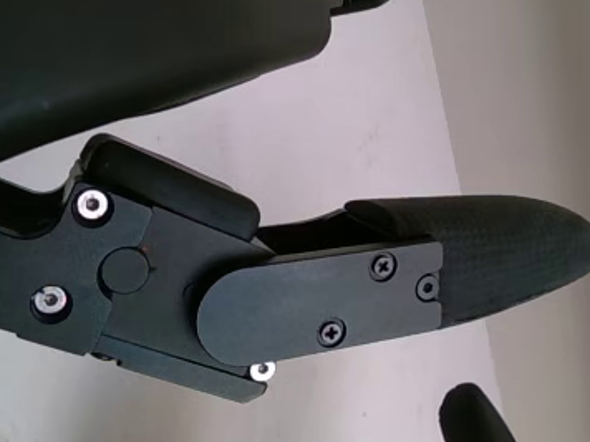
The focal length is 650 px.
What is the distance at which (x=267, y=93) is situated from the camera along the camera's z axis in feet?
0.857

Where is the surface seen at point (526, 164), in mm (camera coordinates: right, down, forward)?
(147, -36, 417)

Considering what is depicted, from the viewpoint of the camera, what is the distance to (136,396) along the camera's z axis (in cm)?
20.3

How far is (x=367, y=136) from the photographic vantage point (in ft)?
1.078

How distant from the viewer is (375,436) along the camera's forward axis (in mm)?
319

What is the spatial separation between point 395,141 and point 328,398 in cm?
14.4

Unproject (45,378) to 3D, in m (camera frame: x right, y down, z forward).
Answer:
(-0.068, 0.043, 0.176)

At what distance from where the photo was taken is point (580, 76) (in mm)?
383

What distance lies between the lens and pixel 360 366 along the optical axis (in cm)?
31.0

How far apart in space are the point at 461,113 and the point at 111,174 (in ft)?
1.210

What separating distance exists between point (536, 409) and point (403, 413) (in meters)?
0.185

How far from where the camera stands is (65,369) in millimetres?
182

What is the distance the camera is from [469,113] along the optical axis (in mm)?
417

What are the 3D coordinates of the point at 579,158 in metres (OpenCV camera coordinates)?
(0.174, -0.039, 0.400)

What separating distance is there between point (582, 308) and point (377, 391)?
0.193 m

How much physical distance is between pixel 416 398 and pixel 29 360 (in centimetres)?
23.6

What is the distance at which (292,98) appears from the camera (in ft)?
0.904
